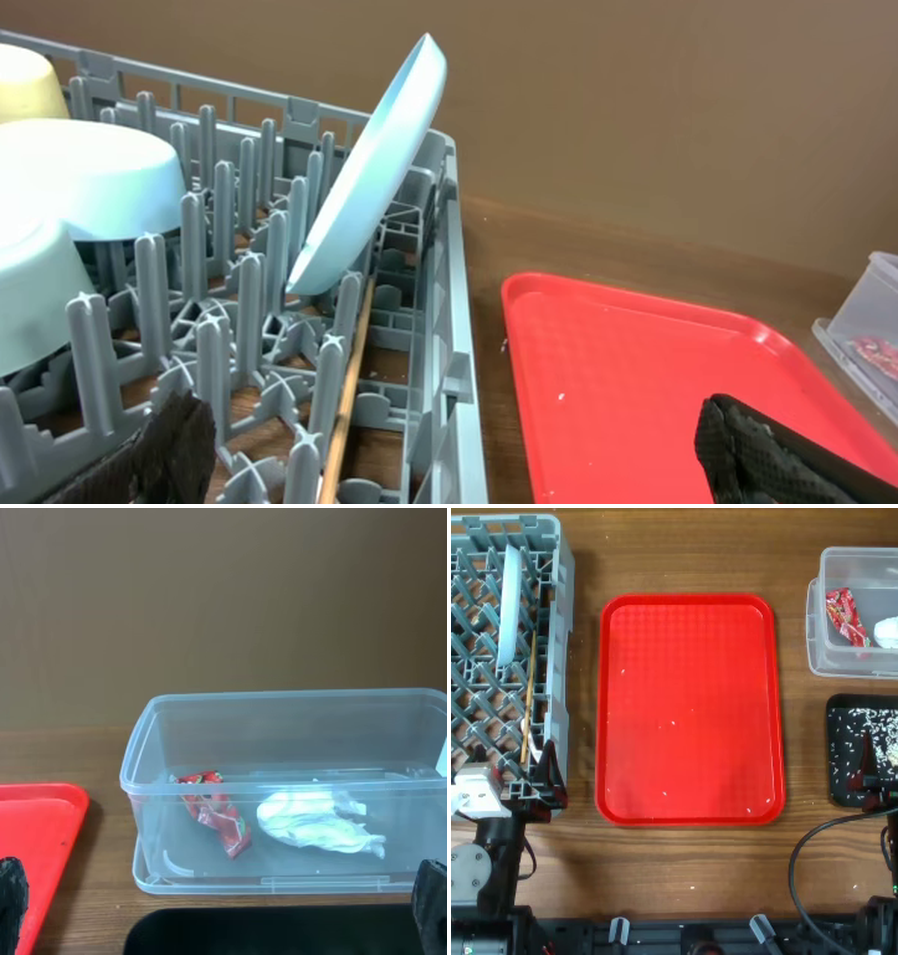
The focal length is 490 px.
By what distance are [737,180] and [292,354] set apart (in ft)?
1.92

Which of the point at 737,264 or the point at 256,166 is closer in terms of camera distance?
the point at 256,166

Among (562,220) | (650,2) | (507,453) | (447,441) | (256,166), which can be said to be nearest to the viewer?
(447,441)

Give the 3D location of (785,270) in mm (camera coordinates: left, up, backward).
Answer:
(-461, -25, -660)

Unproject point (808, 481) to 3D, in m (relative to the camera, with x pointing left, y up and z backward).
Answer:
(-0.049, -0.031, -0.065)

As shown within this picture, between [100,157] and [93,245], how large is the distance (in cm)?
5.4

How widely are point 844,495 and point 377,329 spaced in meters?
0.30

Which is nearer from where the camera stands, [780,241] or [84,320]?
[84,320]

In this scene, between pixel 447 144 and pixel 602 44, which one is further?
pixel 602 44

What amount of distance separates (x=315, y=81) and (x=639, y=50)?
36.7 cm

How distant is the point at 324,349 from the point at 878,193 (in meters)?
0.76

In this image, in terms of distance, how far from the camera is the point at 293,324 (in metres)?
0.32

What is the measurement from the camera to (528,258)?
0.52 metres

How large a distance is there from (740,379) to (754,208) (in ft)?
1.05

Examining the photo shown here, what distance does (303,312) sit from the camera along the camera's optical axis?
353 millimetres

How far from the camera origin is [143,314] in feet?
0.87

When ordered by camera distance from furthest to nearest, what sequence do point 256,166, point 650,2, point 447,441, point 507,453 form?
point 650,2 > point 256,166 > point 507,453 > point 447,441

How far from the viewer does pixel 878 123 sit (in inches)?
22.96

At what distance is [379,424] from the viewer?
0.923 feet

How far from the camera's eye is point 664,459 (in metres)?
0.32

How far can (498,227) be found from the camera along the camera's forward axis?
1.845 ft

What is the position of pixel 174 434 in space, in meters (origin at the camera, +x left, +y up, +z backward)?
(0.046, -0.031, -0.083)

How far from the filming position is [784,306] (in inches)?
22.14
